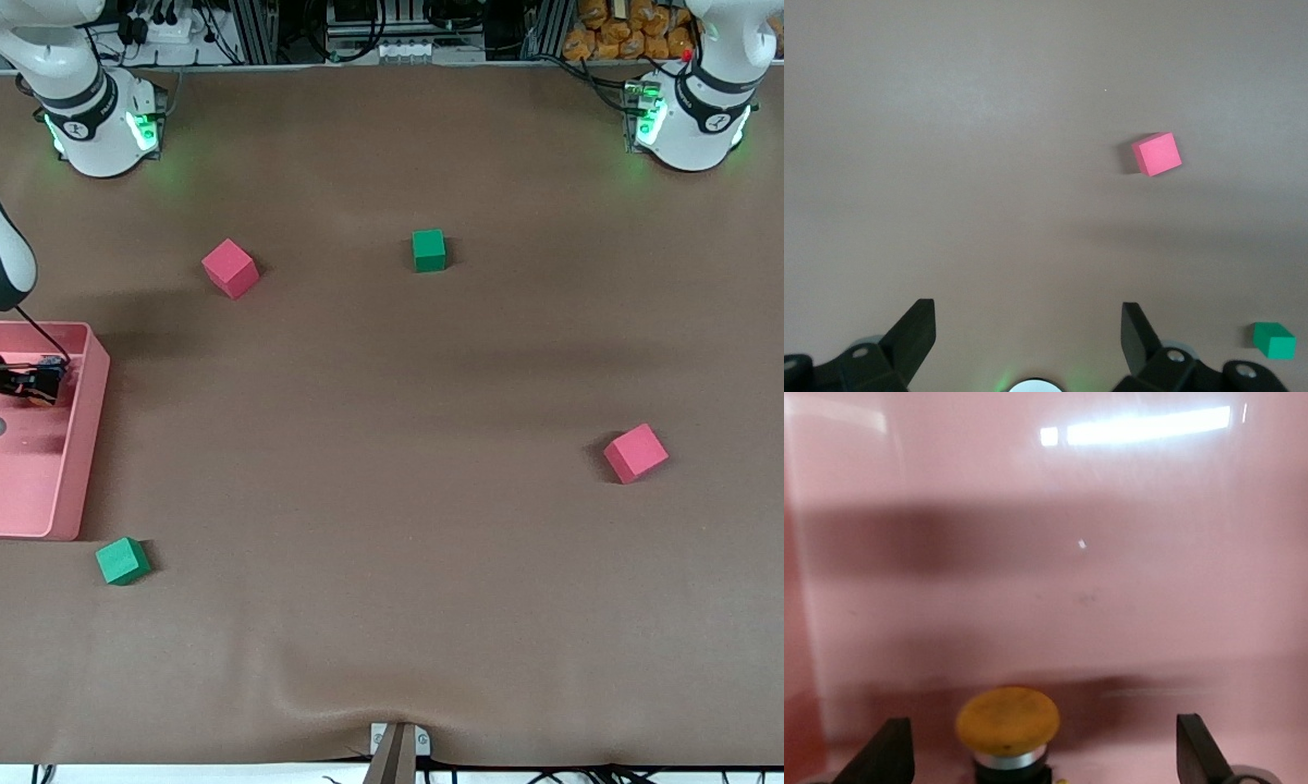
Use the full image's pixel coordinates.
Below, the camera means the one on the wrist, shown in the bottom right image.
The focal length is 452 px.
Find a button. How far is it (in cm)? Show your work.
Location: (1009, 751)
Opposite edges: (955, 725), (1059, 718)
Apparent span = sqrt((1059 - 955)**2 + (725 - 718)**2) = 104 px
Actual span ~ 4.0 cm
Distance = focal length * actual span / apparent span = 452 * 4.0 / 104 = 17.4 cm
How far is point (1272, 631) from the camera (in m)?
0.18
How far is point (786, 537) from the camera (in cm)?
17.1
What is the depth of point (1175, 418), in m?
0.17
